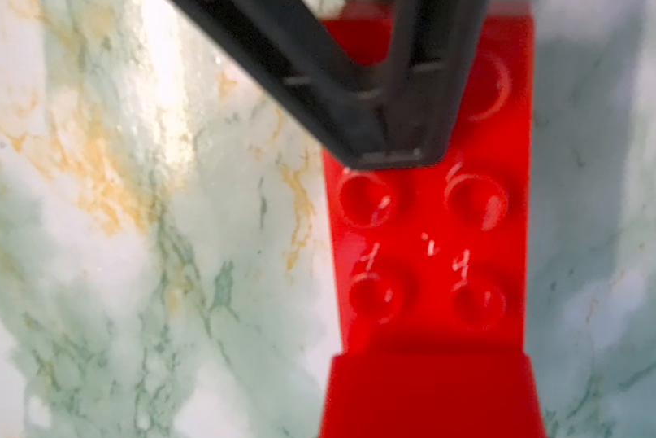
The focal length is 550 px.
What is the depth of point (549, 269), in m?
0.13
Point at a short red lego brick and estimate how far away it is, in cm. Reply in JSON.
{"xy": [428, 231], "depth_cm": 8.0}
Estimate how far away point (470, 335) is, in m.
0.08
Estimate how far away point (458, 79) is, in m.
0.06
